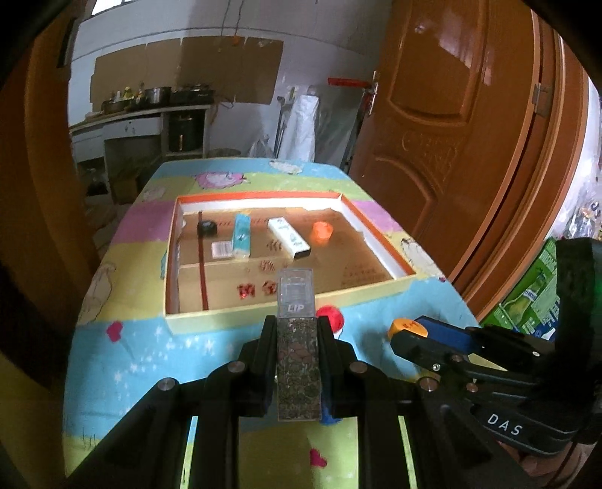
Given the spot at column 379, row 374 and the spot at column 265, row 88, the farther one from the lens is the spot at column 265, row 88.
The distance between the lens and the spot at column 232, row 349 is 196 mm.
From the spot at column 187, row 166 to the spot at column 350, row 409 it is 620 mm.
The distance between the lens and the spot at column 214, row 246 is 284 mm.
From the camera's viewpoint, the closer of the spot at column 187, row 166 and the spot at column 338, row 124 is the spot at column 187, row 166.
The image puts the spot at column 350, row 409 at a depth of 65 mm.
